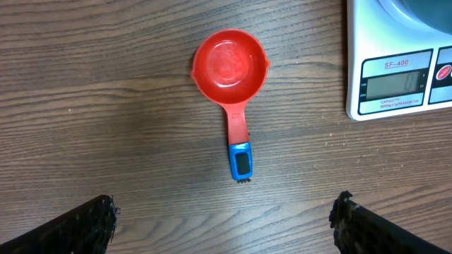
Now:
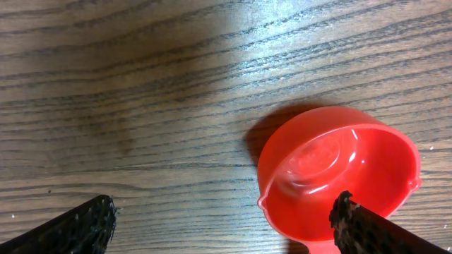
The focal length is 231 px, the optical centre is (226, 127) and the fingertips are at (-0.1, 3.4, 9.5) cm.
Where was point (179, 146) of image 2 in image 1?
[156, 64]
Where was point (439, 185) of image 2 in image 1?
[309, 86]
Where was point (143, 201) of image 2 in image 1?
[139, 99]
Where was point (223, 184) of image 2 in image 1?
[183, 87]
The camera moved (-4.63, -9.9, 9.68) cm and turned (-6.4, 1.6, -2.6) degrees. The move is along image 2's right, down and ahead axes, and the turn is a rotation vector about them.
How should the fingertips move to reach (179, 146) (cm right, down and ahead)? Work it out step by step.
Same point in image 1: (156, 64)
Lens distortion: small
Corrected for the turn = (156, 64) rotated by (6.4, -1.6, 2.6) degrees = (150, 31)
Disparity in y = 31 − 146 = -115 px
Pixels from centre = 31 − 127 = -96 px
Depth = (focal length × move down − pixels from centre × move ahead) ÷ disparity = (231 × (-9.9) − (-96) × 9.68) ÷ (-115) = (-2286.9 − (-929.28)) ÷ (-115) = -1357.62 ÷ (-115) = 11.8 cm
Right of the camera = (x − centre x) × depth ÷ focal length = (179 − 226) × 11.8 ÷ 231 = -2.4 cm
Down from the camera = (y − centre y) × depth ÷ focal length = (146 − 127) × 11.8 ÷ 231 = 1.0 cm
Offset = (right, down, depth) − fingertips = (-2.4, 1.0, 11.8) − (-0.1, 3.4, 9.5) = (-2.3, -2.4, 2.3) cm
Would the fingertips close on that exact spot? no
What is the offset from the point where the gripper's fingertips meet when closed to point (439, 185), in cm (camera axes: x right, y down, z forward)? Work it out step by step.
Same point in image 1: (309, 86)
Lens distortion: small
Corrected for the turn = (309, 86) rotated by (6.4, -1.6, 2.6) degrees = (306, 63)
Disparity in x = 306 − 439 = -133 px
Pixels from centre = 306 − 226 = 80 px
Depth = (focal length × move right − pixels from centre × move ahead) ÷ disparity = (231 × (-4.63) − 80 × 9.68) ÷ (-133) = (-1069.53 − 774.4) ÷ (-133) = -1843.93 ÷ (-133) = 13.9 cm
Right of the camera ≈ 13.0 cm
Down from the camera ≈ 3.5 cm
Offset = (right, down, depth) − fingertips = (13.0, 3.5, 13.9) − (-0.1, 3.4, 9.5) = (13.1, 0.1, 4.4) cm
Would the fingertips close on that exact spot? no
